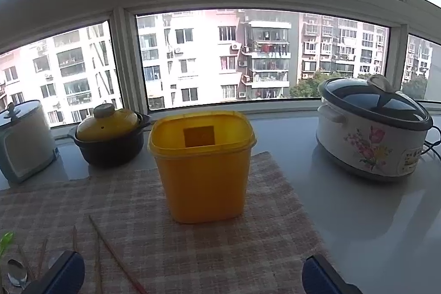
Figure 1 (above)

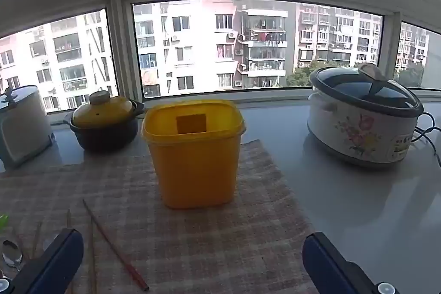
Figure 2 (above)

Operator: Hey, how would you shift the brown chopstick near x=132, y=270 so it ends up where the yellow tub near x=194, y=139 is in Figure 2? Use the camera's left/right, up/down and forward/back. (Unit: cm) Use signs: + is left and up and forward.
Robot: [-8.2, +17.5, +0.9]
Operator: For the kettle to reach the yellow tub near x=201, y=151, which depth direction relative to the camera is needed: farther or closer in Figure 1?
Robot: closer
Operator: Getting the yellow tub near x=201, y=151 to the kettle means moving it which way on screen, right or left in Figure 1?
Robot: left
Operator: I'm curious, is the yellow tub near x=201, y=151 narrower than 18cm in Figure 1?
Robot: yes
